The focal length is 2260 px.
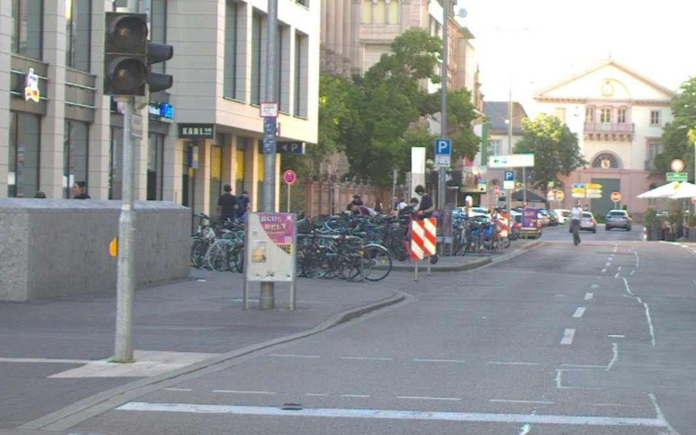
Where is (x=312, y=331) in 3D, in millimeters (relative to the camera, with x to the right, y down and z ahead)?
(-437, 1379, 27746)

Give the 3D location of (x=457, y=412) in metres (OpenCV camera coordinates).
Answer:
(0.84, 1.49, 17.37)

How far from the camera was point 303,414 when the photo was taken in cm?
1677

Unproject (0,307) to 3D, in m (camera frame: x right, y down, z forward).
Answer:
(-4.52, 1.17, 29.54)

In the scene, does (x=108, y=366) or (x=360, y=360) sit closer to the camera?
(x=108, y=366)

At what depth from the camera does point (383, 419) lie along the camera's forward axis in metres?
16.7

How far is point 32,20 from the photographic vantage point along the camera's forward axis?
52.6 metres

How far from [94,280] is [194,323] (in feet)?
13.0

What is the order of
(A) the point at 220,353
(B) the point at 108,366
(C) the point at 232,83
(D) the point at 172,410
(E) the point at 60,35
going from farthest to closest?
(C) the point at 232,83, (E) the point at 60,35, (A) the point at 220,353, (B) the point at 108,366, (D) the point at 172,410

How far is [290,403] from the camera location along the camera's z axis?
17.6m

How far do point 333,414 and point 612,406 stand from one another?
275 centimetres

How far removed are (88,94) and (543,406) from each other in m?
40.7

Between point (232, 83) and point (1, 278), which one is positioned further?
point (232, 83)

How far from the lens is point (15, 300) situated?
29.8 meters

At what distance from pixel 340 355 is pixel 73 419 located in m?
7.98

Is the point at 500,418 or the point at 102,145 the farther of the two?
the point at 102,145

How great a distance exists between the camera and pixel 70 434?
15.3 metres

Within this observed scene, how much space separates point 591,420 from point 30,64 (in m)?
37.0

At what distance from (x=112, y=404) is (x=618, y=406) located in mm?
4242

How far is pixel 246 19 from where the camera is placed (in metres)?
72.6

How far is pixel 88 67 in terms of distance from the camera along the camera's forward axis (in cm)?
5788

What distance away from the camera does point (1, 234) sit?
1176 inches

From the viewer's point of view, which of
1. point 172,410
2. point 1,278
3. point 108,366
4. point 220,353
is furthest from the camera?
point 1,278
